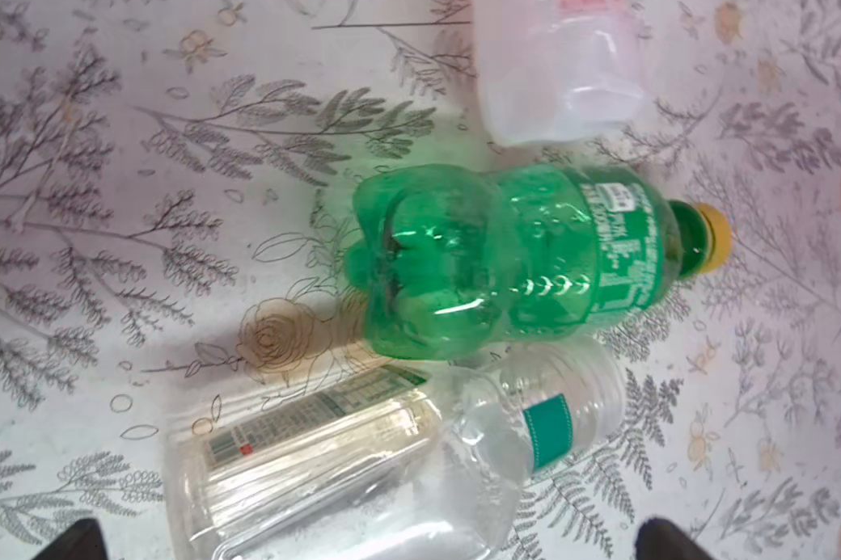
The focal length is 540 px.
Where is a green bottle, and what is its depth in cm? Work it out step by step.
Pixel: (525, 253)
Edges: (538, 166), (538, 339)
Size in pixels = 339 − 166 = 173 px
Physical size ≈ 5.5 cm
Depth = focal length × physical size ÷ size in pixels = 540 × 5.5 ÷ 173 = 17.2 cm
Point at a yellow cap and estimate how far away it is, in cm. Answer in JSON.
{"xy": [714, 216], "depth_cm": 22.7}
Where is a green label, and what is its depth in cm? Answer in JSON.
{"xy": [617, 196], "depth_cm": 18.5}
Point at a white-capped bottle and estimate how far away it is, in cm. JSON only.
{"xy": [557, 51], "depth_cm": 17.1}
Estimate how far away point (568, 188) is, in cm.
18.0
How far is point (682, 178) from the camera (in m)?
0.28
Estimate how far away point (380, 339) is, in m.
0.17
